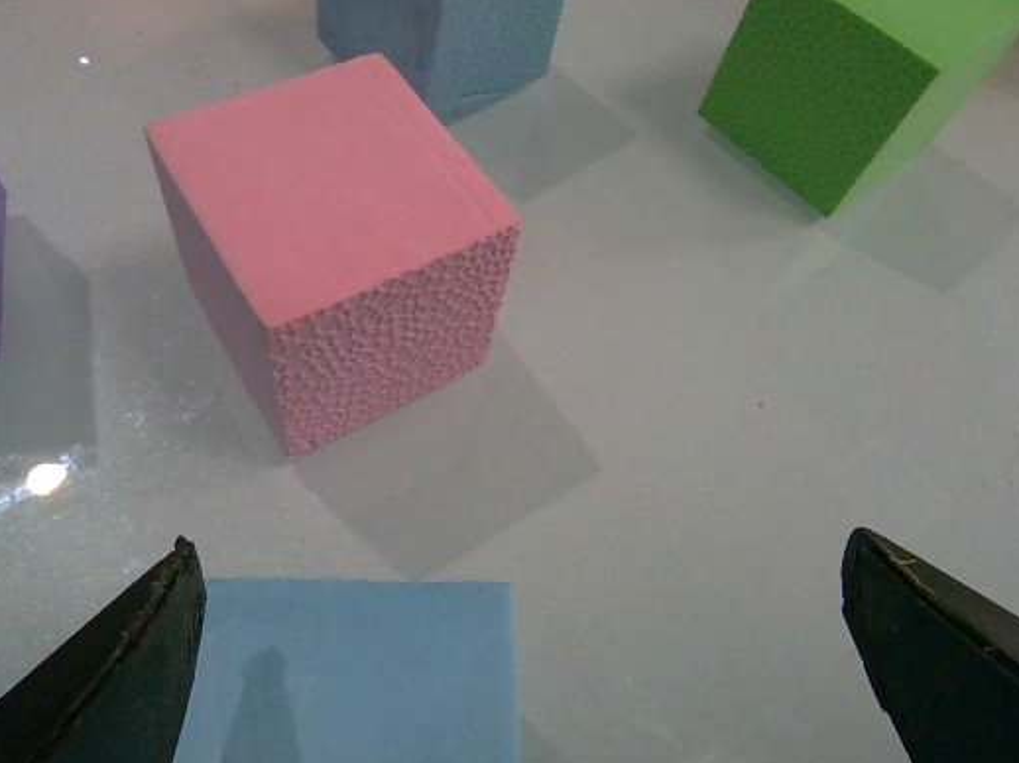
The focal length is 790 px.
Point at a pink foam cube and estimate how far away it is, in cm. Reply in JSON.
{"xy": [335, 244], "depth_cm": 15.6}
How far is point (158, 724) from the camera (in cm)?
8.7
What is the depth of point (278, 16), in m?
0.29
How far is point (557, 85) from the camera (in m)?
0.29
